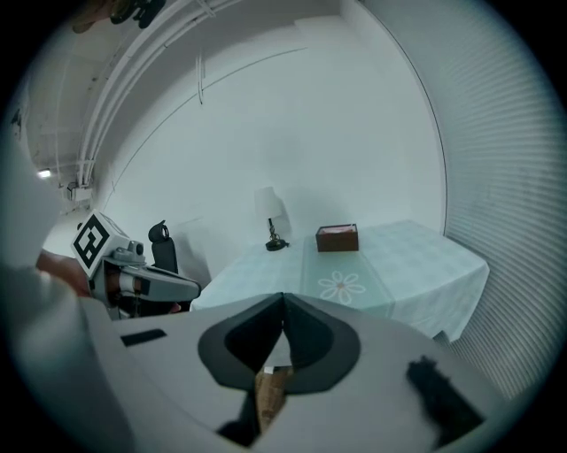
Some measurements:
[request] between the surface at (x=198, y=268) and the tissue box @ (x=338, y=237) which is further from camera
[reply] The surface at (x=198, y=268) sits farther back.
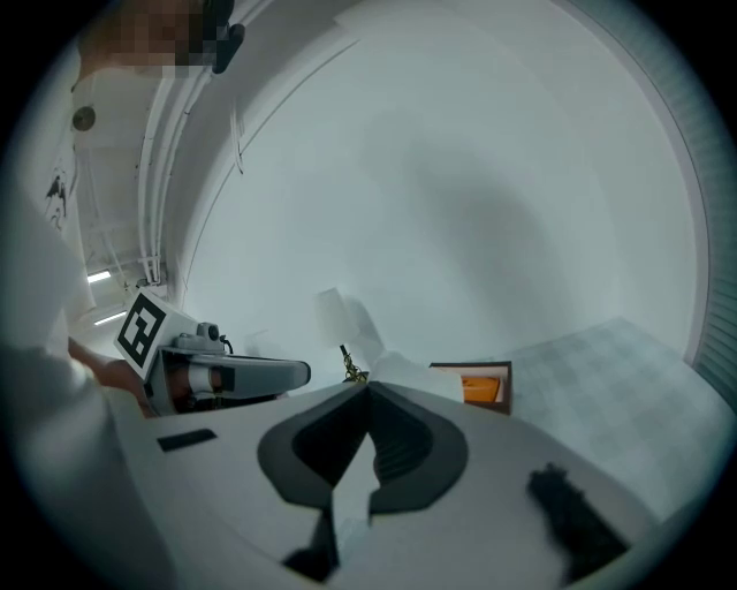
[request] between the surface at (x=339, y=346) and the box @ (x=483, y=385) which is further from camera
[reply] The surface at (x=339, y=346) sits farther back.
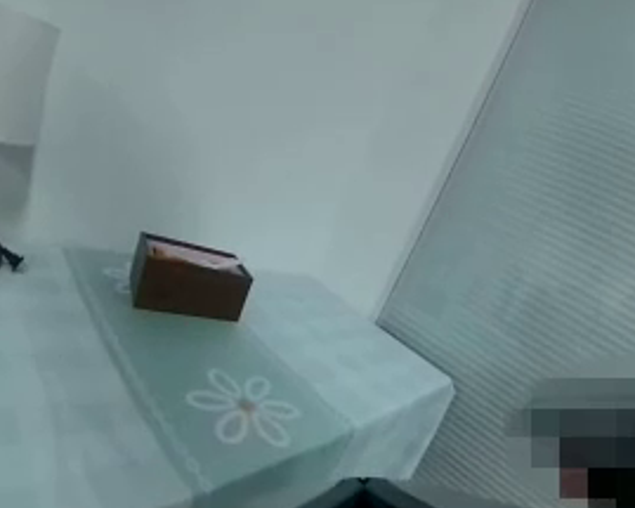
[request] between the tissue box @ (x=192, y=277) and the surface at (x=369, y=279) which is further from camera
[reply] The surface at (x=369, y=279) sits farther back.
